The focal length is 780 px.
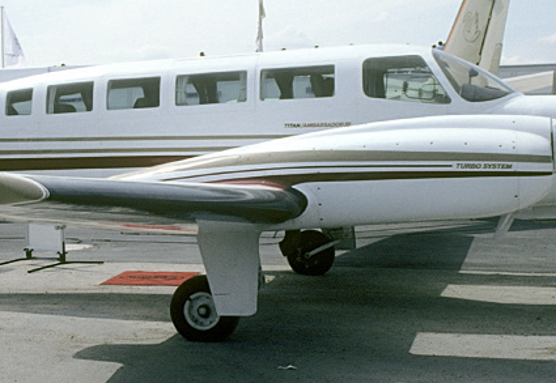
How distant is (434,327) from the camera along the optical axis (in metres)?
7.78

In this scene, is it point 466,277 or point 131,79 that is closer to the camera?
point 131,79

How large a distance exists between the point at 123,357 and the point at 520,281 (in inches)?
233

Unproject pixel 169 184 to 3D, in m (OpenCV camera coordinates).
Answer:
(-0.89, -0.05, 6.30)

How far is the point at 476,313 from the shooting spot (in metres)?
8.47

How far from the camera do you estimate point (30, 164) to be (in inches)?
363

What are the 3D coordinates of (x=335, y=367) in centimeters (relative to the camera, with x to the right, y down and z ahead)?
(45, 141, 635)

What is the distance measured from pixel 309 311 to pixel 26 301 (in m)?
3.29

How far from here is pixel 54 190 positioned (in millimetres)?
5198

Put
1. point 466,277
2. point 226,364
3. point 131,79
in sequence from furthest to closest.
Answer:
1. point 466,277
2. point 131,79
3. point 226,364

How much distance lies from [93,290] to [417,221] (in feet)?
14.7

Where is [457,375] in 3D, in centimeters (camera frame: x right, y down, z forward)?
(135, 141, 615)

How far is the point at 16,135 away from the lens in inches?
365

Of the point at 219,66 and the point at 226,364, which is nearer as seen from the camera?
the point at 226,364

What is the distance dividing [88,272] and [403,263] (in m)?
4.70

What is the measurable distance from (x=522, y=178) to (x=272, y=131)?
287 cm

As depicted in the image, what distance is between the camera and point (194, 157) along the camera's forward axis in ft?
28.7

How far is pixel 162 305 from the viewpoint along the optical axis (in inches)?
348

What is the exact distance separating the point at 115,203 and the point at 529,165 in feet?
11.6

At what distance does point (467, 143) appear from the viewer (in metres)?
6.93

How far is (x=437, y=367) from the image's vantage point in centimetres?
637

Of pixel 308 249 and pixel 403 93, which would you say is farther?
pixel 308 249

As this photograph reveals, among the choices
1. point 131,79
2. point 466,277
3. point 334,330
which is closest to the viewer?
point 334,330
